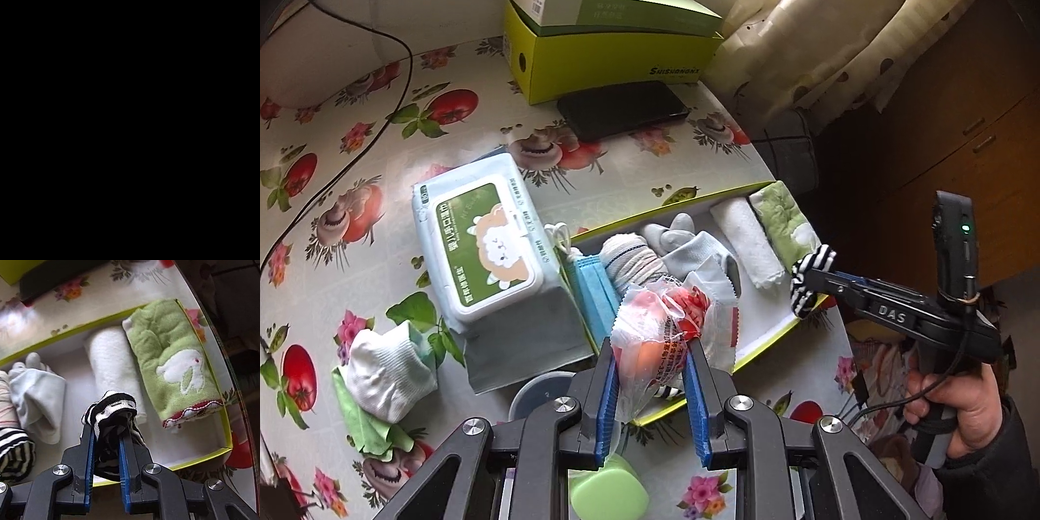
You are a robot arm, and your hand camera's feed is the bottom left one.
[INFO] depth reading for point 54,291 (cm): 27.0
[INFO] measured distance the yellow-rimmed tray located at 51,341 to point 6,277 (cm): 22.1
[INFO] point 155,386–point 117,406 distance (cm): 7.0
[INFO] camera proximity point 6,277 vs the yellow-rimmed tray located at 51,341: yellow-rimmed tray located at 51,341
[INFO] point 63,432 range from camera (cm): 20.5
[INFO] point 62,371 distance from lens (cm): 22.5
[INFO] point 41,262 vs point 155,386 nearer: point 155,386
